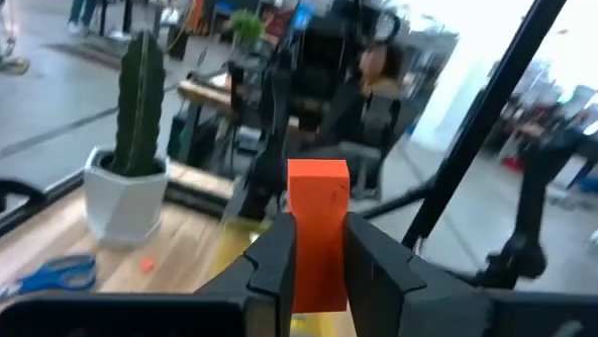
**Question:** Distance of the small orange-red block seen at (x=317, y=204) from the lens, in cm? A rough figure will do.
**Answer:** About 10 centimeters from the camera.

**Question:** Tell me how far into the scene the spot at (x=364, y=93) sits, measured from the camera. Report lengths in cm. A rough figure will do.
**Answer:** That's 33 centimeters.

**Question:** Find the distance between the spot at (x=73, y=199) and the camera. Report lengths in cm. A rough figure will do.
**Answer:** 64 centimeters or so.

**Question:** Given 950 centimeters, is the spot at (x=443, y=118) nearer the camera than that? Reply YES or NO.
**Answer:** YES.

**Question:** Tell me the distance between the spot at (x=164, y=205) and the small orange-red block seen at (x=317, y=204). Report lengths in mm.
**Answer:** Looks like 703 millimeters.

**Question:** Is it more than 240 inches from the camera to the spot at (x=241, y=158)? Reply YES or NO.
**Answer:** NO.

